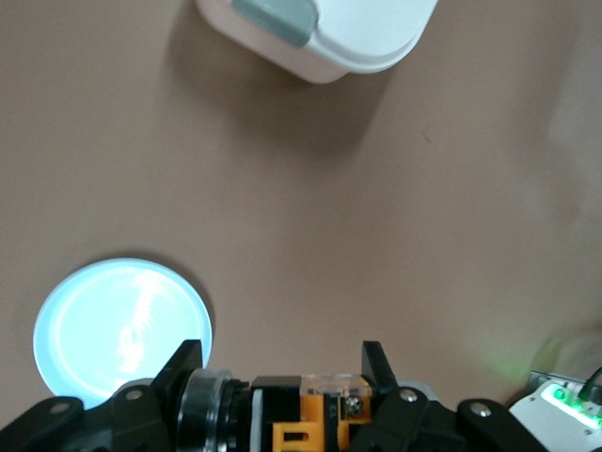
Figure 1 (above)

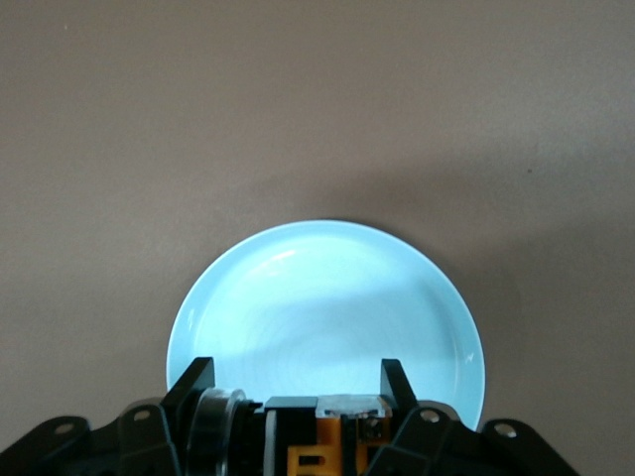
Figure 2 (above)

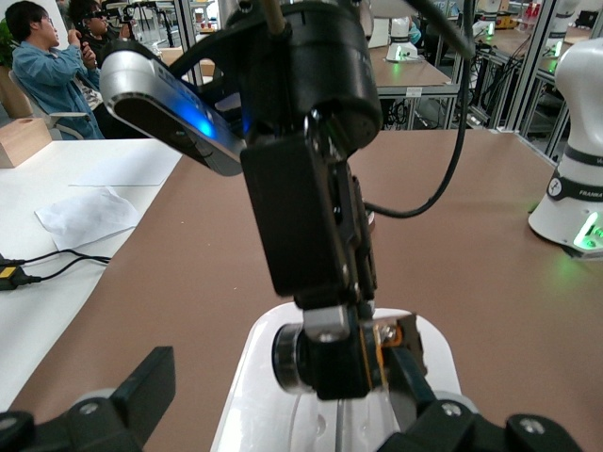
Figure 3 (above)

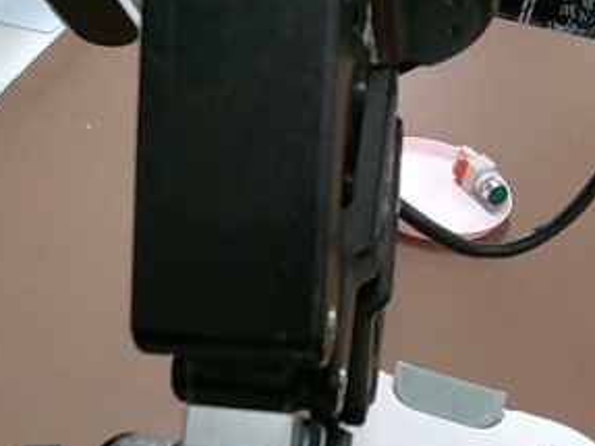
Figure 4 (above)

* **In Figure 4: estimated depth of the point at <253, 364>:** 128 mm
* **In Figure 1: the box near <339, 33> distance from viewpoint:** 295 mm
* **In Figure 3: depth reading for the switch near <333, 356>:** 208 mm
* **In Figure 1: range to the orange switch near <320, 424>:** 122 mm
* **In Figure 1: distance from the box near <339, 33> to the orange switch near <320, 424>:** 285 mm
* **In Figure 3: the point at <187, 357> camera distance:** 591 mm
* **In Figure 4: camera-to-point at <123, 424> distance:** 597 mm
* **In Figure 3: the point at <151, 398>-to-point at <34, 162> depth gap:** 1131 mm
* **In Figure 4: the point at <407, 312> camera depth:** 735 mm
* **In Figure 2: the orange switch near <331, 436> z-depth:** 122 mm
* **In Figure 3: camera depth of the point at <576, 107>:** 682 mm
